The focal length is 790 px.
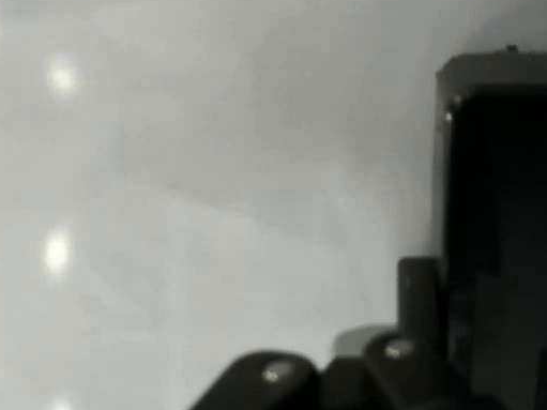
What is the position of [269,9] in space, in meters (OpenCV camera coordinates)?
(0.000, -0.039, 0.158)

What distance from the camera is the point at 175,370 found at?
191 mm

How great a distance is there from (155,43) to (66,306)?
6.3 cm

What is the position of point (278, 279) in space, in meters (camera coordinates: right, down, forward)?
(0.002, 0.017, 0.181)

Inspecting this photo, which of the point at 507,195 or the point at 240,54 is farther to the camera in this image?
the point at 240,54

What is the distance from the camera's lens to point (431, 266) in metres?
0.153

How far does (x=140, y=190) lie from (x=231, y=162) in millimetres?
20

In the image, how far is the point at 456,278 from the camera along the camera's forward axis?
5.55 inches

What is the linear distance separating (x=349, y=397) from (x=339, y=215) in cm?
6.3

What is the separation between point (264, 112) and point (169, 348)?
6.1 centimetres

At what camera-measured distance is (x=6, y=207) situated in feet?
0.574

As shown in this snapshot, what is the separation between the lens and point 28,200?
174mm

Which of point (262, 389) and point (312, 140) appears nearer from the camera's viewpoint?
point (262, 389)

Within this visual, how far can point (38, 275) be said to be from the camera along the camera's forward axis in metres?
0.181

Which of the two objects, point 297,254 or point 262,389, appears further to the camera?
point 297,254

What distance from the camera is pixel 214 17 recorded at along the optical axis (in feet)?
0.523

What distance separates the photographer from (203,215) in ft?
0.577
